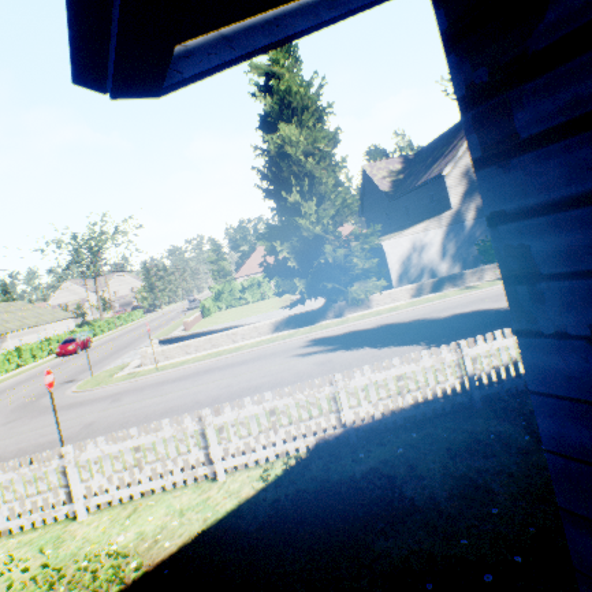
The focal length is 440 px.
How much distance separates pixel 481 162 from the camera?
1.68 meters

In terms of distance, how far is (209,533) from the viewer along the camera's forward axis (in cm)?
665

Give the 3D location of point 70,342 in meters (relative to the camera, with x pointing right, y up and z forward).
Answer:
(-21.62, -4.24, 42.01)

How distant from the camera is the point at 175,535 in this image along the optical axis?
270 inches

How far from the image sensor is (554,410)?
172 centimetres

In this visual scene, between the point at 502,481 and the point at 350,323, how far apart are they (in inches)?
588

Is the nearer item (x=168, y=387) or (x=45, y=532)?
(x=45, y=532)

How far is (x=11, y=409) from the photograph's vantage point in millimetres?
20480

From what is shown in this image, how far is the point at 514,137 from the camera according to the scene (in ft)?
5.02

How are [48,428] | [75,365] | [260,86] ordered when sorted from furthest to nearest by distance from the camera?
1. [75,365]
2. [260,86]
3. [48,428]

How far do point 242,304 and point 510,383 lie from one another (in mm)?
47188

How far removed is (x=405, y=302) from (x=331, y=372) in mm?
10926

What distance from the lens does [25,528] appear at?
317 inches

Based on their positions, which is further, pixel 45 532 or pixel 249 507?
pixel 45 532

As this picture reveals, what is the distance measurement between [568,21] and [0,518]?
33.4 feet

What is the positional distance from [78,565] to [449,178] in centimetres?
2750

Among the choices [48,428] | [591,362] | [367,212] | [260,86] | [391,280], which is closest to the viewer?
[591,362]

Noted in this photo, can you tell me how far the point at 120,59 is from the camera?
1358mm

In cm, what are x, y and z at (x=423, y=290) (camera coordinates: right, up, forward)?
(700, 43, 2445)

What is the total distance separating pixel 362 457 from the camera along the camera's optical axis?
7.86 m

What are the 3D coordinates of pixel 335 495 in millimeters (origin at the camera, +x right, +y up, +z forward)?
(570, -2884, 6772)

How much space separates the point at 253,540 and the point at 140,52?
637cm
